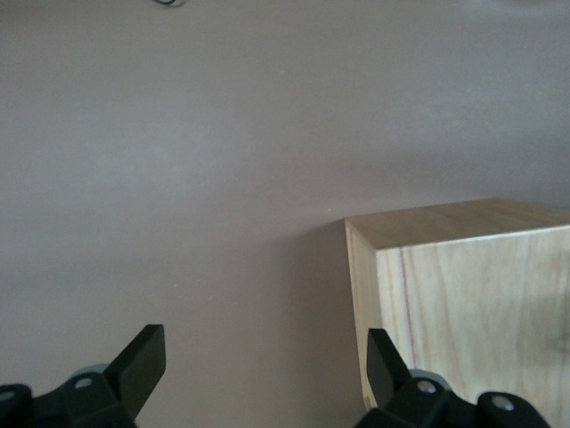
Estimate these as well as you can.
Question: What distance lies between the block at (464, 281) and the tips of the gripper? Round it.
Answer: That's about 12 in.

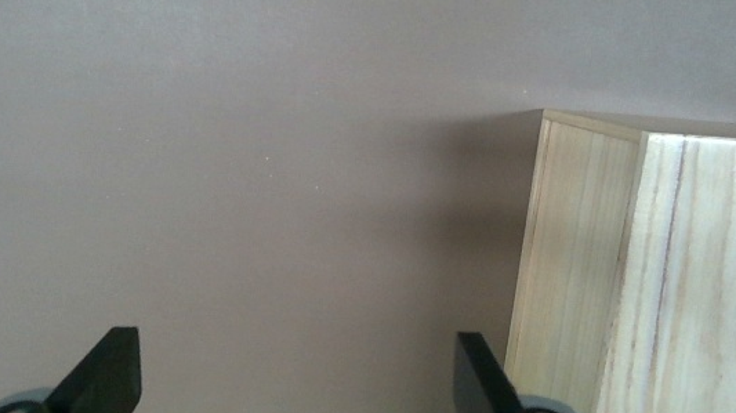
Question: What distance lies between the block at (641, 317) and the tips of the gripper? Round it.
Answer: That's about 15 in.

